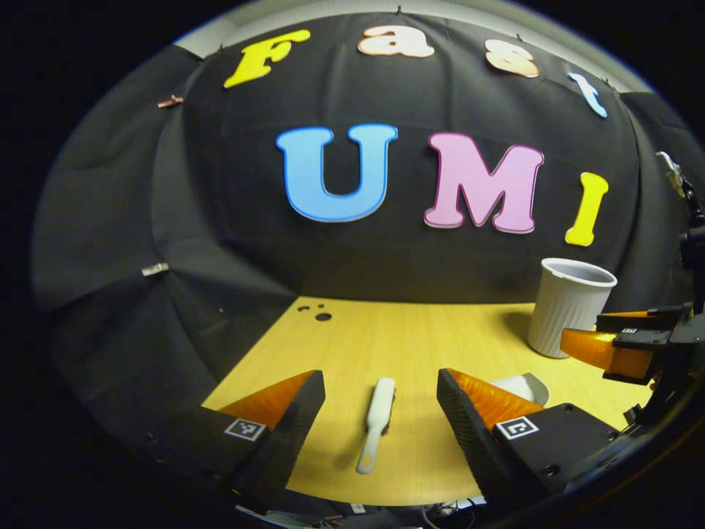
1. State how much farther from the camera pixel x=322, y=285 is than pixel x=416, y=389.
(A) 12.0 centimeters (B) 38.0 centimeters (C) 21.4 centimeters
(B)
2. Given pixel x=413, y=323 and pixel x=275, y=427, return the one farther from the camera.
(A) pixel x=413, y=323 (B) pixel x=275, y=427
(A)
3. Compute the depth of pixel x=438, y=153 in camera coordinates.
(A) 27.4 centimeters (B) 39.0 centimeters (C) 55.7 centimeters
(C)
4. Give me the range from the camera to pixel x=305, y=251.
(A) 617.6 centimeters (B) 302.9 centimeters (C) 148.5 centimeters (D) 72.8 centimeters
(D)
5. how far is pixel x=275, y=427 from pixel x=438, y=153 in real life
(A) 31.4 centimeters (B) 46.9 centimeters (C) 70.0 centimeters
(C)
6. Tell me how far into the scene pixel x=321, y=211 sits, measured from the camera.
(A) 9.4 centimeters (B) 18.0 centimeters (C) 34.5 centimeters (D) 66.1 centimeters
(D)
